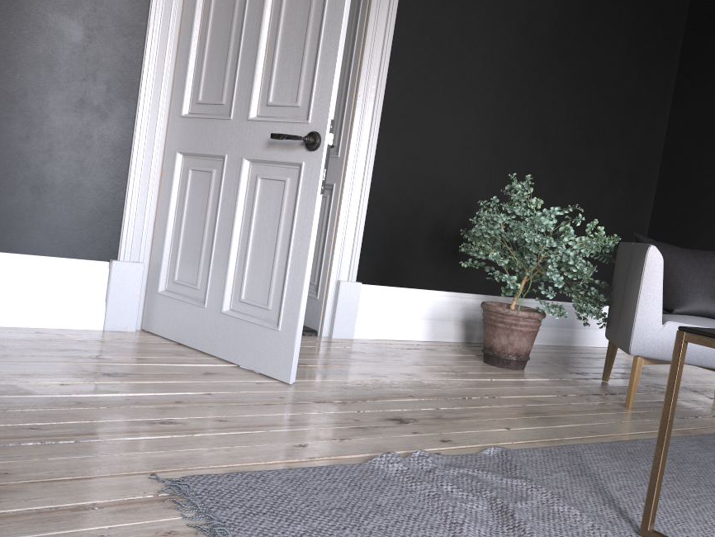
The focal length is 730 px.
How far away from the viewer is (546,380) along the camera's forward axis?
3953 millimetres

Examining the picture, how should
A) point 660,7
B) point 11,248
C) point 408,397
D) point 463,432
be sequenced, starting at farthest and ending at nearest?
point 660,7 > point 11,248 > point 408,397 > point 463,432

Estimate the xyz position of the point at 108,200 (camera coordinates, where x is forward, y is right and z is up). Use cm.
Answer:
(349, -118, 32)

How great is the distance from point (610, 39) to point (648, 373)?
2.42 meters

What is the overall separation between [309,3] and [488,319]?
78.7 inches

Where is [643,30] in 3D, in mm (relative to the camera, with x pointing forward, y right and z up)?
(5509, 2166, 1803)

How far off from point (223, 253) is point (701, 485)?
210 centimetres

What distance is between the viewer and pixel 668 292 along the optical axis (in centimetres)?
374

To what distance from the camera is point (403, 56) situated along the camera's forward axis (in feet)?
14.2

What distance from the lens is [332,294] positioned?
4.27 m

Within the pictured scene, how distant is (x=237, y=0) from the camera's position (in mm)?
3311

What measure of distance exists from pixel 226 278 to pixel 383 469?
4.66 ft

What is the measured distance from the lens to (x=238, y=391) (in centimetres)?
277

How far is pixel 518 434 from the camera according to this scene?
274 centimetres

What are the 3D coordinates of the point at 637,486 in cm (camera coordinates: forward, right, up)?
(231, 89, -69)

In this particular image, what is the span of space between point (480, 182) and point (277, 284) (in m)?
2.17

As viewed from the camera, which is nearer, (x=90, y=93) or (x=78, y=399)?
(x=78, y=399)

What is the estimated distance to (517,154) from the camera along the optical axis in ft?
16.3

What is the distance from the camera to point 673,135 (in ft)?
19.0

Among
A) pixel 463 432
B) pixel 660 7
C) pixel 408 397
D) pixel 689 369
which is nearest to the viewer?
pixel 463 432

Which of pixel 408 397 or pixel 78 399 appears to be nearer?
pixel 78 399

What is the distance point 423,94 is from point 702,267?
6.12 feet

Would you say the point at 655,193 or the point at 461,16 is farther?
the point at 655,193
